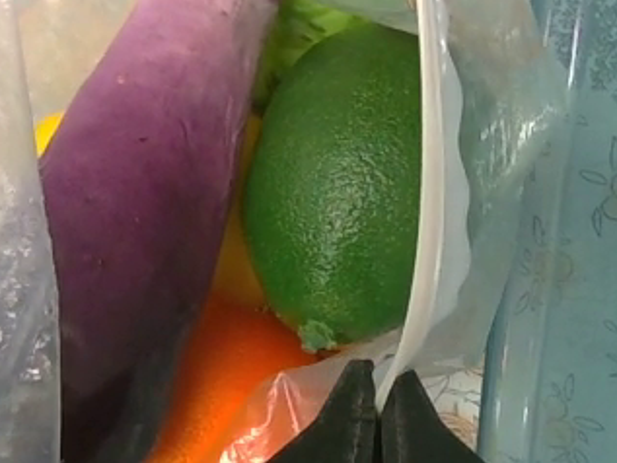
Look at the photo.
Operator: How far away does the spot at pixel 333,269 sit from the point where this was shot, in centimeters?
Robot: 16.8 centimetres.
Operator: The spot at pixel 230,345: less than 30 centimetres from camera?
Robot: Yep.
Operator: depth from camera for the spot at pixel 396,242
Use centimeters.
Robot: 16.6 centimetres.
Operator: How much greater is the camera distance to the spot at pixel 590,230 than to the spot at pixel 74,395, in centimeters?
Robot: 10.2 centimetres.
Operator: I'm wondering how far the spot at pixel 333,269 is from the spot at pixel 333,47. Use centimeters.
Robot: 5.3 centimetres.
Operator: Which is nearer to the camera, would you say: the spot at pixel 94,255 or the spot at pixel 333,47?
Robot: The spot at pixel 94,255.
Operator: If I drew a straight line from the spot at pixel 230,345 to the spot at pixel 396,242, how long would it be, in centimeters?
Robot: 4.6 centimetres.
